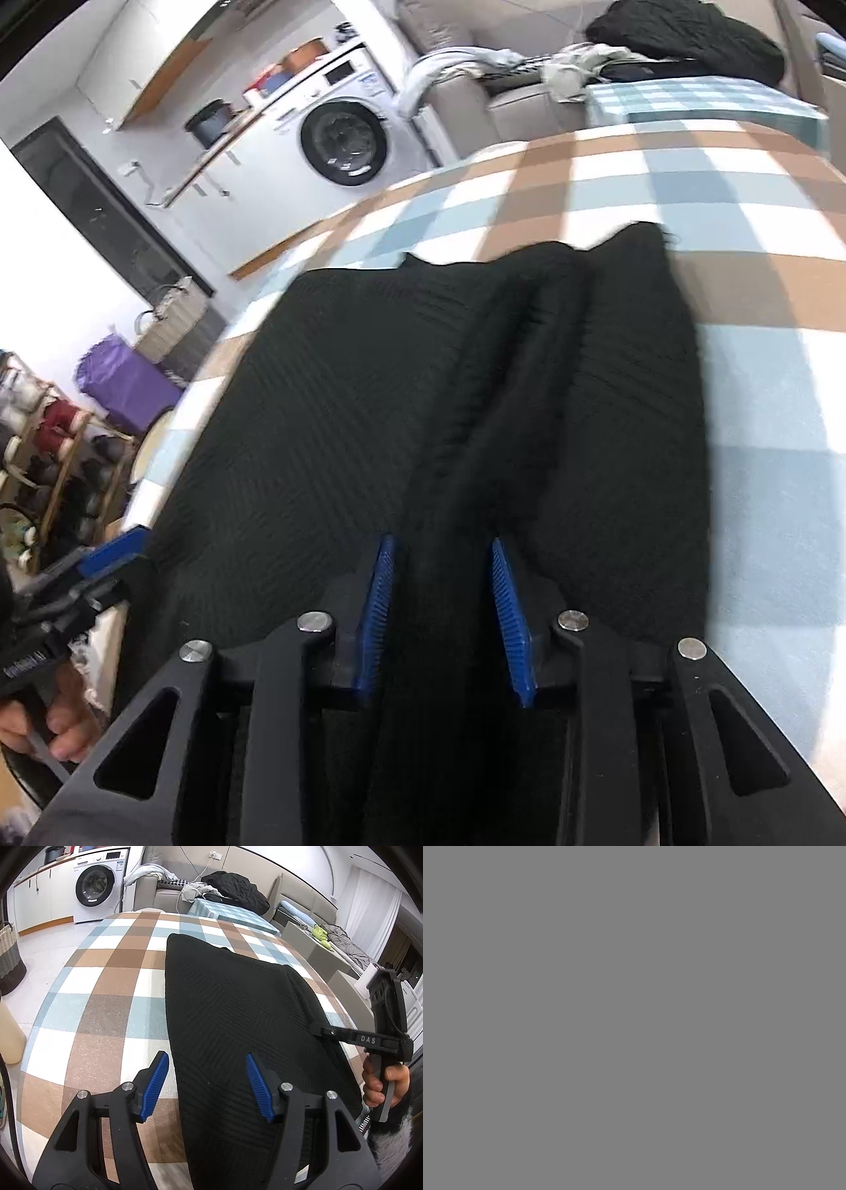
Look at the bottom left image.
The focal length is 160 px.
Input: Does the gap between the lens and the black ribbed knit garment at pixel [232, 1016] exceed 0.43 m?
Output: No.
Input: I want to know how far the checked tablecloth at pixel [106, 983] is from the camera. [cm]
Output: Around 22.1 cm.
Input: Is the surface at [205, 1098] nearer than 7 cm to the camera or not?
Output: No.
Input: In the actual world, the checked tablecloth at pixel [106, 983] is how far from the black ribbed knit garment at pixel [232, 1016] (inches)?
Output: Around 7.9 in.
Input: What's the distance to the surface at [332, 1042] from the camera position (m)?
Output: Around 0.241 m.
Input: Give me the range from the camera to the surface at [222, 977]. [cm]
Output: Around 28.1 cm.
